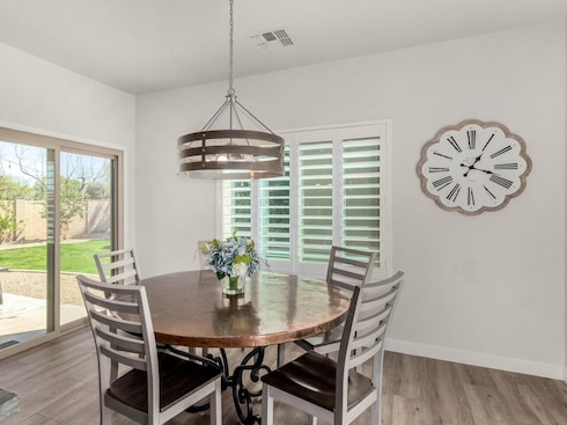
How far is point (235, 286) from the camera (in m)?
2.250
